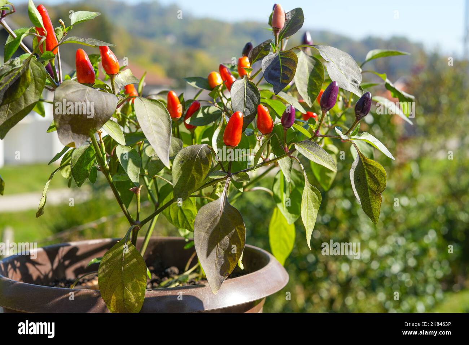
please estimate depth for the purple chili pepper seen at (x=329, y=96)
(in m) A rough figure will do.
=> Maybe 0.48 meters.
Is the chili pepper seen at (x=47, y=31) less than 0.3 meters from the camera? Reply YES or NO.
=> NO
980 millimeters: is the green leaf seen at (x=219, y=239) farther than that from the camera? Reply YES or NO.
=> NO
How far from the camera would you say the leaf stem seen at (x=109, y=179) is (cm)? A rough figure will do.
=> Close to 52 centimeters.
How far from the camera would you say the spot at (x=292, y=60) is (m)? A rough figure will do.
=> Roughly 0.47 meters from the viewpoint.
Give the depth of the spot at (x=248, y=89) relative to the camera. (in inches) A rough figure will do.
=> Around 19 inches.
